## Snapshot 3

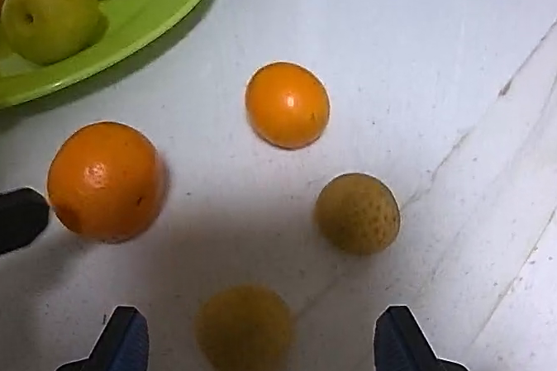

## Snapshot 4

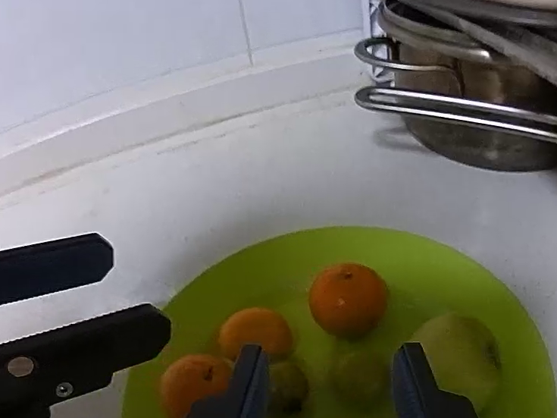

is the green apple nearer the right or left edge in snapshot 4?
right
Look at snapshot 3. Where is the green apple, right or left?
left
